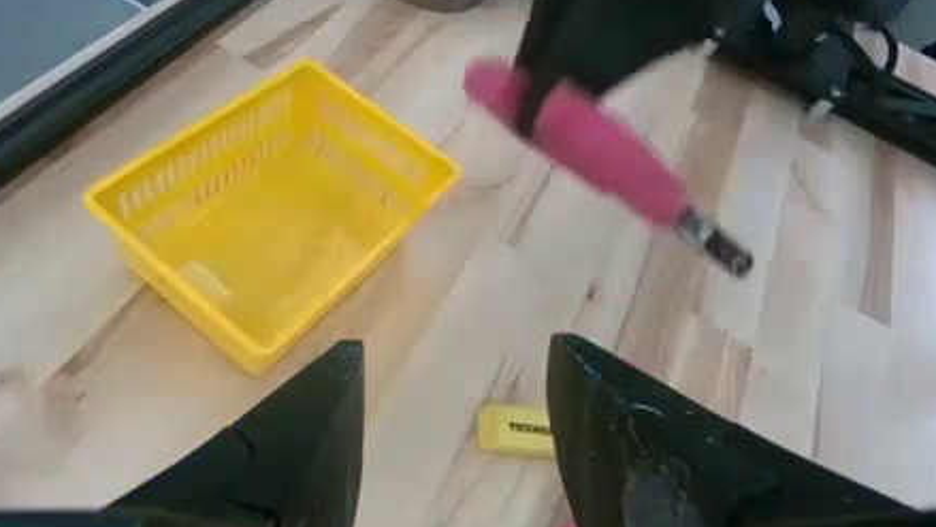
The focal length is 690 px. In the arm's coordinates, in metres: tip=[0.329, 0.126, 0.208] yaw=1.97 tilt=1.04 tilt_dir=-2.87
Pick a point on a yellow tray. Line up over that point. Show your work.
Yellow tray: pixel (265, 205)
Where the gripper would land: below the picture
Error right in the picture: about -0.044 m
Error up in the picture: about 0.211 m
Picture right, in the arm's axes = (cos(yaw), sin(yaw)) = (cos(1.97), sin(1.97)) = (-0.389, 0.921)
Picture up, in the arm's axes = (-sin(yaw), cos(yaw)) = (-0.921, -0.389)
Move = error right * picture right + error up * picture up = -0.044 * (-0.389, 0.921) + 0.211 * (-0.921, -0.389) = (-0.177, -0.123) m
New position = tip + move = (0.329, 0.126) + (-0.177, -0.123) = (0.152, 0.003) m
Distance to move = sqrt((-0.177)^2 + (-0.123)^2) = 0.216 m
Already lined up (within 0.02 m)? 0.216 >= 0.02, so no
